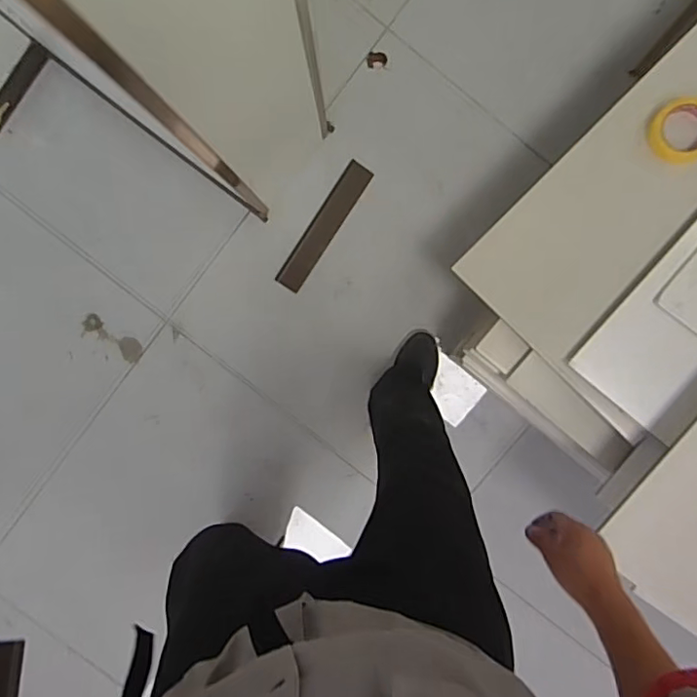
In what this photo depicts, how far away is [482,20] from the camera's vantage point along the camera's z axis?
126.7 cm

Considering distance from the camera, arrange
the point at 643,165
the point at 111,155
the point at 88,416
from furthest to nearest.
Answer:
the point at 88,416 > the point at 111,155 > the point at 643,165

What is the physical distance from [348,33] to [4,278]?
970 mm

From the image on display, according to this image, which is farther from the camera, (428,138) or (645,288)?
(428,138)

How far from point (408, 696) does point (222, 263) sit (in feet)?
3.55

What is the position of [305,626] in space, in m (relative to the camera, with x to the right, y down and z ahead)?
(-0.042, 0.268, 0.524)

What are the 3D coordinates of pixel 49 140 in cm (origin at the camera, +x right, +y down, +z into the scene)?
(-66.8, -46.3, 121.0)

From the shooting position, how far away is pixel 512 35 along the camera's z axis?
1.27 metres

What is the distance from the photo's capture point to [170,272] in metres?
1.24

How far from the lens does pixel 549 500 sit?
1.20 meters

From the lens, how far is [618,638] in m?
0.52

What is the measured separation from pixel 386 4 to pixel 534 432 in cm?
100.5

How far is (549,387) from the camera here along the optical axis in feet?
3.38

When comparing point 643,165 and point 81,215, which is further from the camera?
point 81,215

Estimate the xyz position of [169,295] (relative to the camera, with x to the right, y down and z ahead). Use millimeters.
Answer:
(-413, -121, 1251)

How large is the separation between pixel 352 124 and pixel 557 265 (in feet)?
1.81

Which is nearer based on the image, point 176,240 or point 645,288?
point 645,288

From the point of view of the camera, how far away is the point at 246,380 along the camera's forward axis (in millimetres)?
1283

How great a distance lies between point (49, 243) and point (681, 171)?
1.30 metres

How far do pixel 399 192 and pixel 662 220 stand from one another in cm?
52.0

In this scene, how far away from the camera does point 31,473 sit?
1.33 metres

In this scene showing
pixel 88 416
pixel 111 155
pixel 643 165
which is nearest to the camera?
pixel 643 165

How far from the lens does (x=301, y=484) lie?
1.31 metres
